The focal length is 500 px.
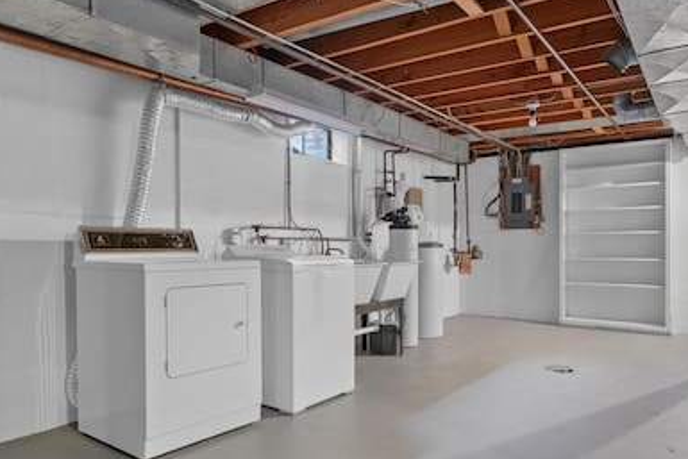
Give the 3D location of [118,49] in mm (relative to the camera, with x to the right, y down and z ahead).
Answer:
(-1243, -991, 2786)

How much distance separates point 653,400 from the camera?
3.47m

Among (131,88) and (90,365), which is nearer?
(90,365)

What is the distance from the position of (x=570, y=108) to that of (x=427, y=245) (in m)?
2.20

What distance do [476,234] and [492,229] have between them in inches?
9.9

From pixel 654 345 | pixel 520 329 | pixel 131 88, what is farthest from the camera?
pixel 520 329

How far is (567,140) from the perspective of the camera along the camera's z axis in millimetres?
7007

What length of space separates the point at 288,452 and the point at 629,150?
617 cm

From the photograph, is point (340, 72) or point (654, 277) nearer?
point (340, 72)

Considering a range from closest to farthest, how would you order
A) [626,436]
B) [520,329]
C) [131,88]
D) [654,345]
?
[626,436] → [131,88] → [654,345] → [520,329]

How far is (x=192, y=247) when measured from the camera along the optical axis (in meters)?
3.45

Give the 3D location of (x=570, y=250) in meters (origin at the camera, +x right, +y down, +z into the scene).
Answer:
(3.13, 0.31, 6.97)

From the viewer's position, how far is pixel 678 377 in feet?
13.3

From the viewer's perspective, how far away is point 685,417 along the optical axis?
316 cm

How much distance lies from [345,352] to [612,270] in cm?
469

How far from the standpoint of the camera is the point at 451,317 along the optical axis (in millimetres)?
7454

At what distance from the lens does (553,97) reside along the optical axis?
17.2ft

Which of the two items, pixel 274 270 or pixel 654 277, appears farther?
pixel 654 277

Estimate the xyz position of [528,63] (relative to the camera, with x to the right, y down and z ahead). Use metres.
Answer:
(1.57, -1.41, 4.34)

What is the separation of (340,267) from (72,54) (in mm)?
2191

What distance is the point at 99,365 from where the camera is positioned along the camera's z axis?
111 inches

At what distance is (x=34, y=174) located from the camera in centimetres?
299

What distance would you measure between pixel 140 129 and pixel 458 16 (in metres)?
2.23
